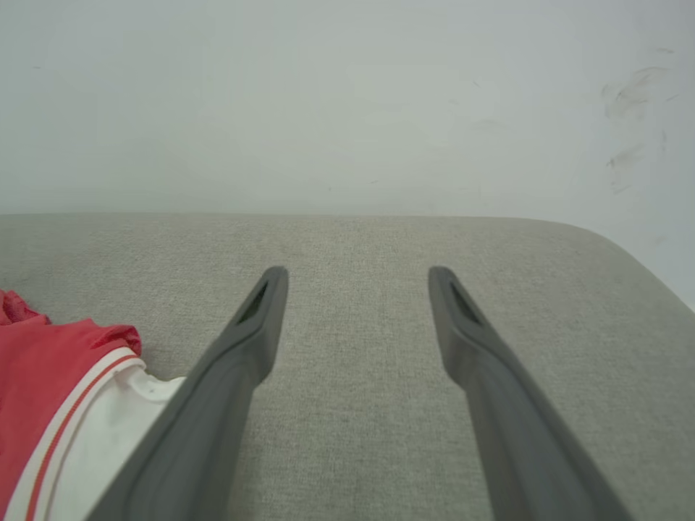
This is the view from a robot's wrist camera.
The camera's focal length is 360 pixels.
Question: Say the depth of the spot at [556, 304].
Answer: 27.5 cm

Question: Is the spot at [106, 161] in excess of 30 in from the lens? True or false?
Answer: false

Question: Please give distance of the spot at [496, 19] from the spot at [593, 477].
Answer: 52.8 cm

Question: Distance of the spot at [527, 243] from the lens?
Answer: 35.5 cm

